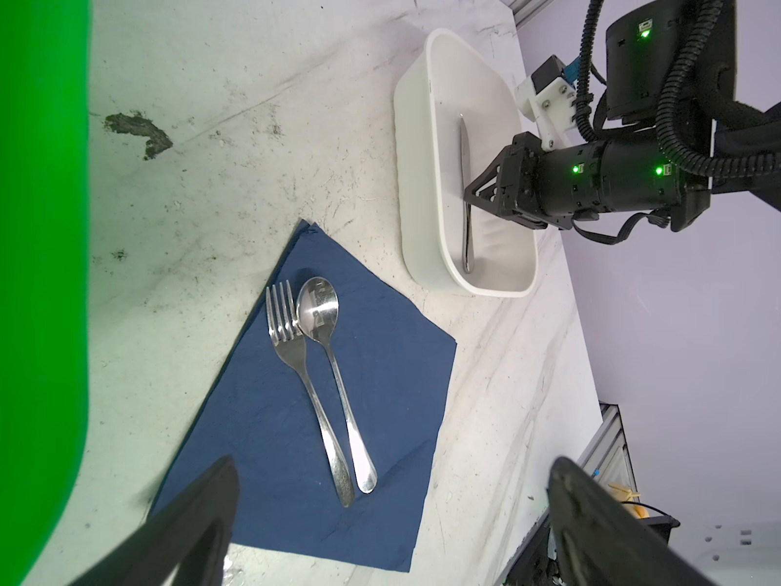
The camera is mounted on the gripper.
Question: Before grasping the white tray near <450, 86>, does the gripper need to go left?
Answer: no

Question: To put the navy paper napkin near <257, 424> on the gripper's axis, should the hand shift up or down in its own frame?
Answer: It's down.

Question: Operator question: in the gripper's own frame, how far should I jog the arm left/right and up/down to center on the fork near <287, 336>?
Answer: To center the fork near <287, 336> on the tool axis, the gripper moves 7.7 centimeters to the left and 4.8 centimeters down.

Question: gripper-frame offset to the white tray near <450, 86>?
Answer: Shift 6.8 centimeters to the right, 11.2 centimeters up and 38.7 centimeters forward.

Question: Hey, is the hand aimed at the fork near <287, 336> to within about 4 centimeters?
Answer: no

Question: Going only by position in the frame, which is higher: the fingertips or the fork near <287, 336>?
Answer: In the frame, the fork near <287, 336> appears higher than the fingertips.

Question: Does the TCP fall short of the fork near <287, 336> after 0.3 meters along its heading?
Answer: no

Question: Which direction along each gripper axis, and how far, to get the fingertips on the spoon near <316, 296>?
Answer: In the end effector's own frame, reaching the spoon near <316, 296> takes a move of 5.7 centimeters to the left, 2.5 centimeters down and 15.2 centimeters forward.

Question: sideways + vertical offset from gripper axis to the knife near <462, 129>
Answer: The sideways and vertical offset from the gripper's axis to the knife near <462, 129> is 8.9 centimeters to the right and 6.9 centimeters up.

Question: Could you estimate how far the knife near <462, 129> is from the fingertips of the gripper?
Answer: Distance is 41.5 centimeters.

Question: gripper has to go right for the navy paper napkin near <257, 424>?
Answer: no

